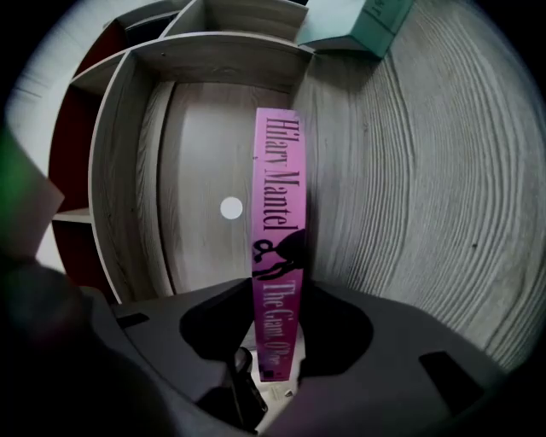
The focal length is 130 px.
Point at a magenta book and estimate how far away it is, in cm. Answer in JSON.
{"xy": [279, 140], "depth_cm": 7.4}
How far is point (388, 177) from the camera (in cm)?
7.1
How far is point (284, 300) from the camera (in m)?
0.083
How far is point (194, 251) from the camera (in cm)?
27.2
